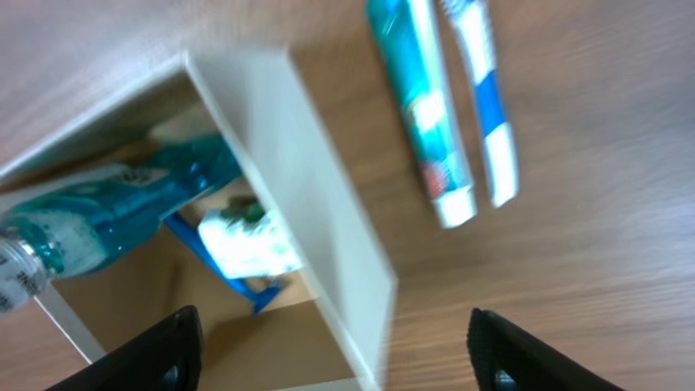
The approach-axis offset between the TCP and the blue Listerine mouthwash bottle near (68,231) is 5.2 centimeters.
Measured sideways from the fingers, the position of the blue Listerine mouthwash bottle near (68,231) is 11.4 centimeters left.
